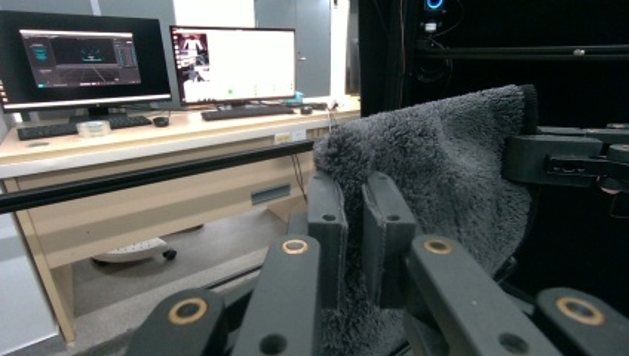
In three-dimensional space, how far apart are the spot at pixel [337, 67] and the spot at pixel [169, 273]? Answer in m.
approx 4.378 m
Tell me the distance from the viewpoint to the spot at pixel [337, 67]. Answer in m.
It's roughly 5.171 m from the lens.
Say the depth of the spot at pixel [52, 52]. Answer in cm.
About 124.2 cm from the camera.
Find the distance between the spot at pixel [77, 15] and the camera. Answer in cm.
Its depth is about 125.3 cm.
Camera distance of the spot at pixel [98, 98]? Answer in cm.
Estimated at 136.4 cm.
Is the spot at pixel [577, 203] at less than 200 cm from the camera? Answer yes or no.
Yes.
